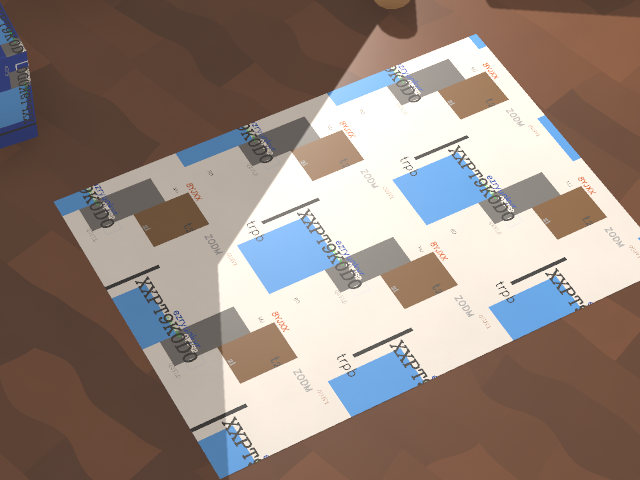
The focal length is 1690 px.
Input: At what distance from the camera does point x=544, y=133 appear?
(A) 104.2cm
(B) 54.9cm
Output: (A) 104.2cm
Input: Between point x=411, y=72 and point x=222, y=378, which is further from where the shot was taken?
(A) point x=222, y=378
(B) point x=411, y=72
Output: (B) point x=411, y=72
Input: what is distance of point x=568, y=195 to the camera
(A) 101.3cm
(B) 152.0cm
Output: (A) 101.3cm
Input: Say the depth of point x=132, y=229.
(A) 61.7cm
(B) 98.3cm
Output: (B) 98.3cm
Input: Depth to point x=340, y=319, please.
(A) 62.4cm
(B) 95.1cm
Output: (B) 95.1cm
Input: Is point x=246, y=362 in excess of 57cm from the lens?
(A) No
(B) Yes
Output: (B) Yes
